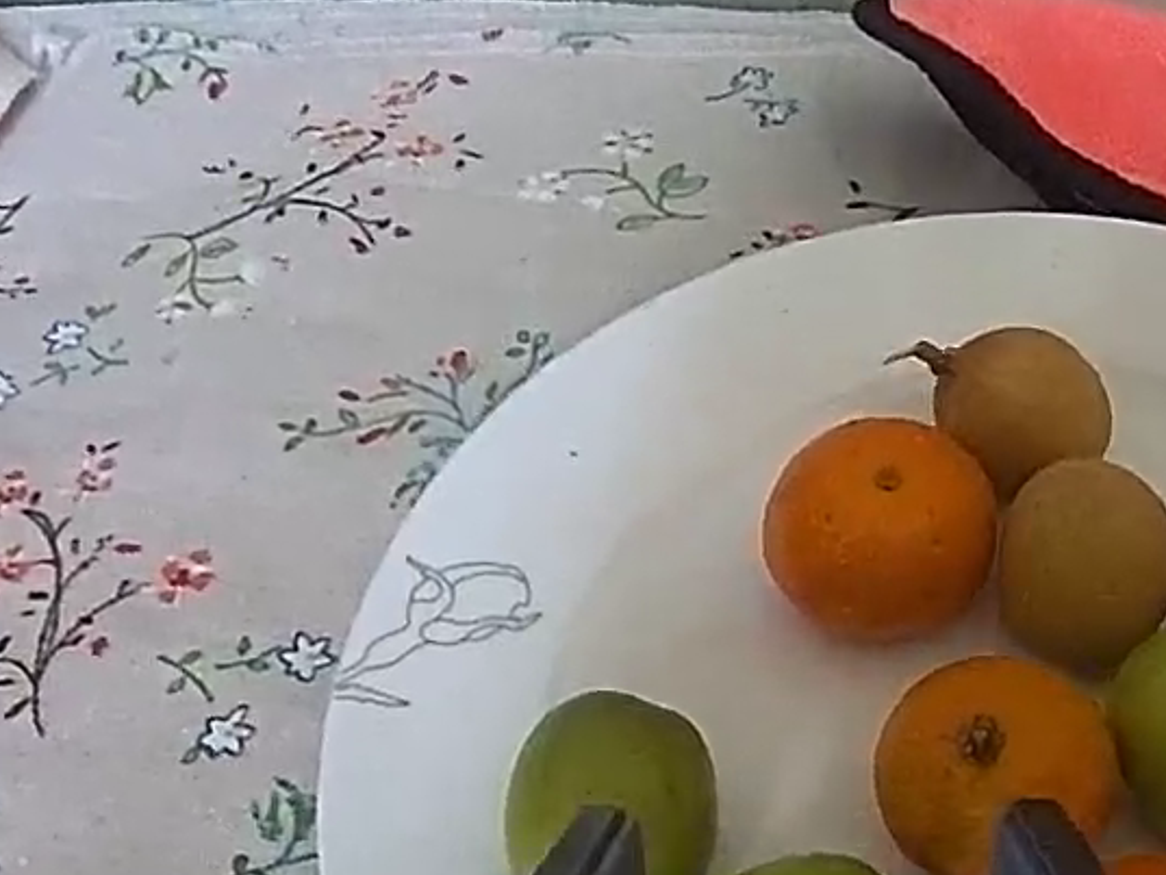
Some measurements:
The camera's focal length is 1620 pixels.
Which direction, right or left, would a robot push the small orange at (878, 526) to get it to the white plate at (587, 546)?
left
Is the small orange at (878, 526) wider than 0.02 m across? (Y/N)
Y
